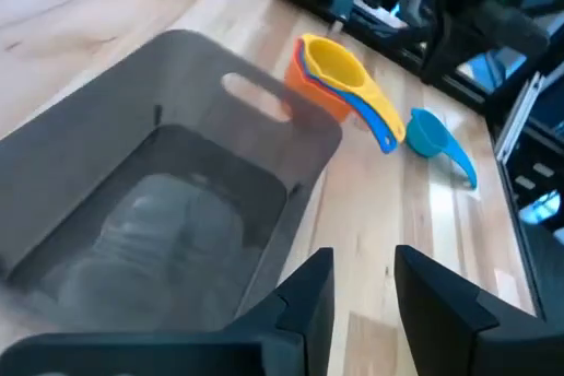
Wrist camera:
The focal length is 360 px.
> What is the forward (approach-axis) distance from the jaw tips to the light blue cup near column 431, row 140?
about 35.2 cm
> Is the light blue cup near column 431, row 140 to the gripper's left or to its right?
right
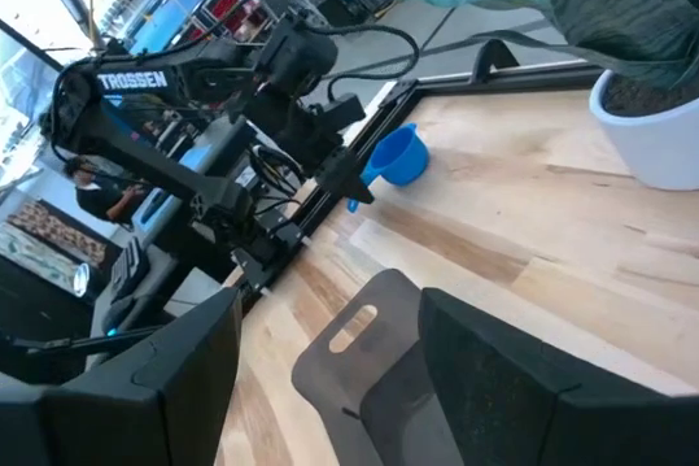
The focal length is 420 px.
> What is the forward (approach-axis) distance from the jaw tips to the white plant pot near column 658, row 139?
about 18.9 cm
> Is the white plant pot near column 658, row 139 to the gripper's left or to its right?
right
